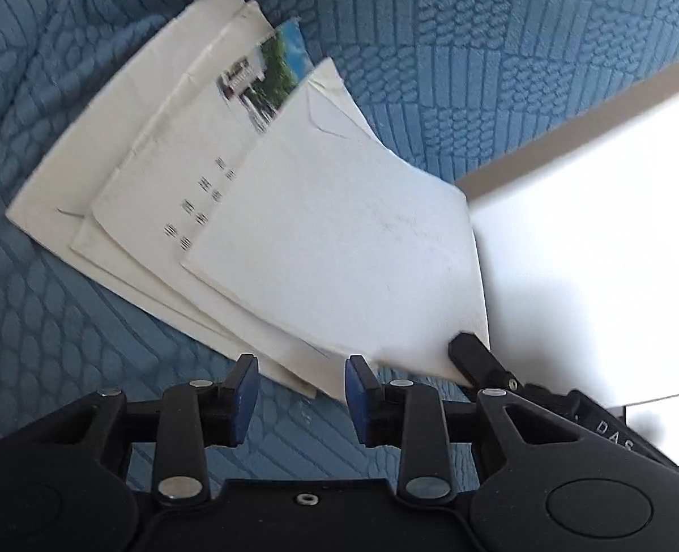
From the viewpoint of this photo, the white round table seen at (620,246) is 35.6 cm away.
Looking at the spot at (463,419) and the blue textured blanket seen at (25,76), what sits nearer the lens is the spot at (463,419).
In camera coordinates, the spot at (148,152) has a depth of 17.3 cm.
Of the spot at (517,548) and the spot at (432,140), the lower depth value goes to the spot at (517,548).
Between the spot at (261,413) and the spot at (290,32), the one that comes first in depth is the spot at (261,413).
